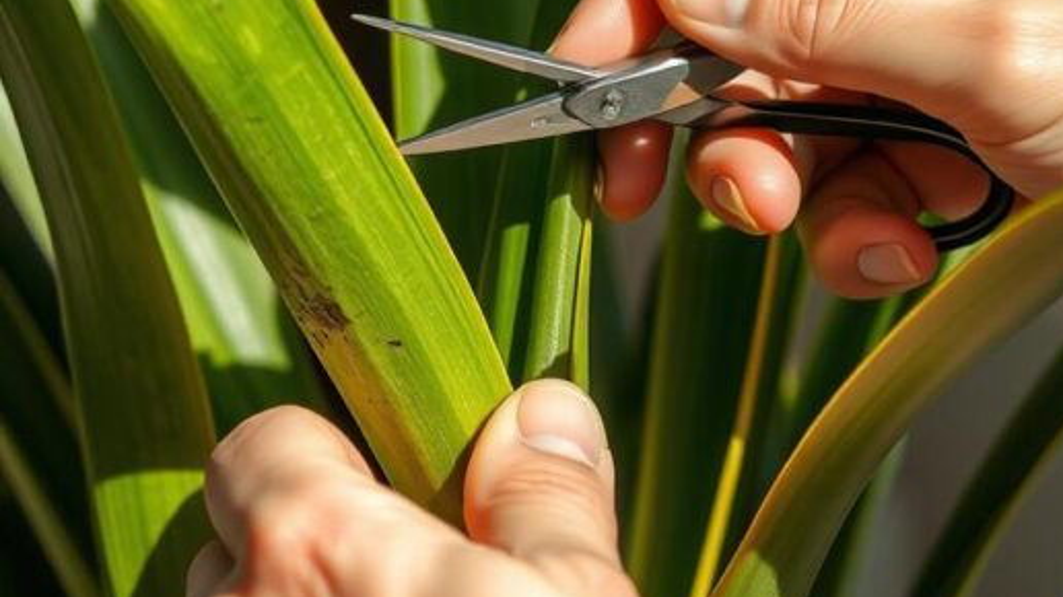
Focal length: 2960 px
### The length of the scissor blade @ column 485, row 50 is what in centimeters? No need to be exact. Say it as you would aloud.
Five centimetres

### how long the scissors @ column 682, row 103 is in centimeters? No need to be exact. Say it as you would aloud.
Thirteen centimetres

